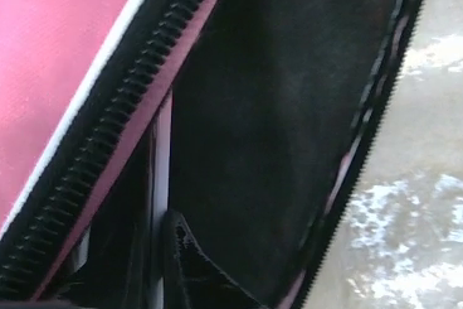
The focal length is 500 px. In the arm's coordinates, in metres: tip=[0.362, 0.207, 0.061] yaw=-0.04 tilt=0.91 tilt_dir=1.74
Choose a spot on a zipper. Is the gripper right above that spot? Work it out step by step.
Zipper: pixel (125, 105)
Where the gripper would land: (187, 210)
Error right in the image ≈ 0.008 m, ignoring height (the point only appears left of the landing spot because of the viewpoint)
Error up in the image ≈ 0.029 m
Image right, in the arm's axes = (cos(yaw), sin(yaw)) = (cos(-0.04), sin(-0.04)) = (0.999, -0.040)
Image up, in the arm's axes = (-sin(yaw), cos(yaw)) = (0.040, 0.999)
Move = error right × image right + error up × image up = 0.008 × (0.999, -0.040) + 0.029 × (0.040, 0.999) = (0.009, 0.029) m
Goal = tip + move = (0.362, 0.207) + (0.009, 0.029) = (0.371, 0.236) m
Length of the move = √(0.009² + 0.029²) = 0.030 m
Lined up (within 0.02 m)? 0.030 ≥ 0.02, so no
